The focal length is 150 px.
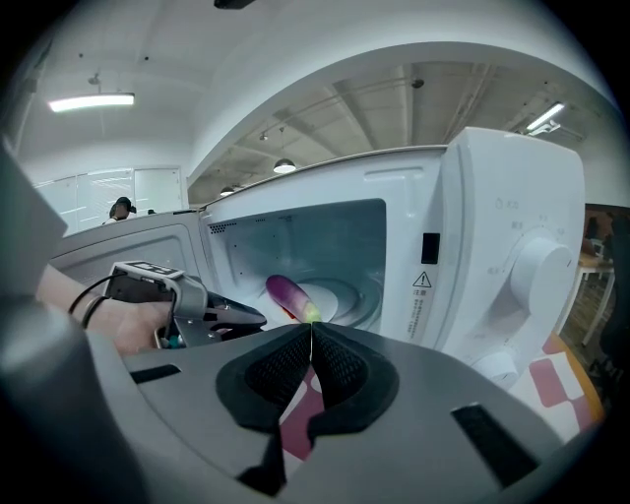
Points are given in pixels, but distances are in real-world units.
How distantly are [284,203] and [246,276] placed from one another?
264 millimetres

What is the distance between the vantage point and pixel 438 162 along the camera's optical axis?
0.243 feet

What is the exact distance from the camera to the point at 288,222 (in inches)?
17.64

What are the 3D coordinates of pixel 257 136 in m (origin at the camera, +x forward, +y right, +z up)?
(3.483, -1.624, 3.263)

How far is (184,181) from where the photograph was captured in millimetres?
2386

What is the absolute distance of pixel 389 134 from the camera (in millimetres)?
4040

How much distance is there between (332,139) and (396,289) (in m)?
5.959

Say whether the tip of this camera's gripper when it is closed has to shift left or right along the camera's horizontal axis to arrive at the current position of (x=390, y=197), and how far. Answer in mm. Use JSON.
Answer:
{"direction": "right", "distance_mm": 62}

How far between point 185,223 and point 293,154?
6304mm

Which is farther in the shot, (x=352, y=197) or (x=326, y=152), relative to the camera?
(x=326, y=152)

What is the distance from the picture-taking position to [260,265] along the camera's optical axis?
1.247 feet

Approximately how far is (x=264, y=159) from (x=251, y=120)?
183.17 inches

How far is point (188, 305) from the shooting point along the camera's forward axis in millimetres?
119

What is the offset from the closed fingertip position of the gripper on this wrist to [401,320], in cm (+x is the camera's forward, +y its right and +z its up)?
(0.3, 8.2, -0.8)

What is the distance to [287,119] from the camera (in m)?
3.093

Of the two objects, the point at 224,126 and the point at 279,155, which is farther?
the point at 279,155

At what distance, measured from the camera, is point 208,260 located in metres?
0.246

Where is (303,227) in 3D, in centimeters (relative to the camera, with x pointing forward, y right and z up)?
(44.5, -3.2, 6.7)

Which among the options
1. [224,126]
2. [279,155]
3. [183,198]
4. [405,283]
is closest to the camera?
[405,283]

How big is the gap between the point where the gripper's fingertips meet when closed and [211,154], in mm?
2783

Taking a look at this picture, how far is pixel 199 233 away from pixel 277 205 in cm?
19.0

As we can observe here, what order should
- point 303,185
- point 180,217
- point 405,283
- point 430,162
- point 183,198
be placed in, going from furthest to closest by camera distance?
point 183,198 → point 180,217 → point 303,185 → point 405,283 → point 430,162

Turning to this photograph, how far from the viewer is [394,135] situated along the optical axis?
404.6 cm

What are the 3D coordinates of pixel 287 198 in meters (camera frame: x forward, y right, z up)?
(0.139, -0.025, 0.050)

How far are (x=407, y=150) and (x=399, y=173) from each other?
0.019 metres

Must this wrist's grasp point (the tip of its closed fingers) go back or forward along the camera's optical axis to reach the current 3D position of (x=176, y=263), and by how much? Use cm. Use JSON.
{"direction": "forward", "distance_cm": 9.4}

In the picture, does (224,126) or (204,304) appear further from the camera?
(224,126)
